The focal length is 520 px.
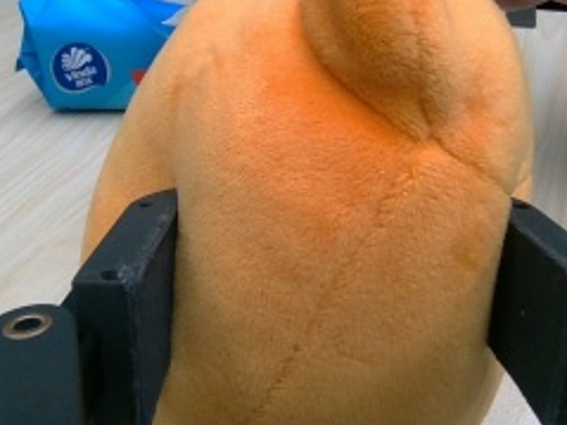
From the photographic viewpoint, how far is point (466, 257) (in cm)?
7.6

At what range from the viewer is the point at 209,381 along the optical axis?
0.260 feet

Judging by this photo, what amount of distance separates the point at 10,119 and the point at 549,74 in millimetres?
333

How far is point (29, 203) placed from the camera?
250mm

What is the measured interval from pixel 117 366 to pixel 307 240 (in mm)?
31

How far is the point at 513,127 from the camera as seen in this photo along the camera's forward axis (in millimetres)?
78

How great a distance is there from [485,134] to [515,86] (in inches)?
0.44

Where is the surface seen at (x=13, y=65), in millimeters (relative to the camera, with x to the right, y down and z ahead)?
(-201, -110, 377)

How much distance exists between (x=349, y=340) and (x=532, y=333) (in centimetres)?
2.7

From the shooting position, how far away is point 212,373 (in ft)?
0.259

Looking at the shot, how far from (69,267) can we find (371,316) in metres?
0.174

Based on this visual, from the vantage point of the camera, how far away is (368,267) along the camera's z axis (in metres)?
0.074

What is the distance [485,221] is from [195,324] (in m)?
0.046

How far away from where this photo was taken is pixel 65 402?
0.052m

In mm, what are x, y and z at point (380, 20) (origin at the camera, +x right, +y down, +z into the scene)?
(13, -27, 70)

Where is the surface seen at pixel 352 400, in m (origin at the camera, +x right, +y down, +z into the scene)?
(0.010, 0.027, 0.076)

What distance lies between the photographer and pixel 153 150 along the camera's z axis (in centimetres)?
9.3

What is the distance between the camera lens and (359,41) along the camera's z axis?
0.072 m
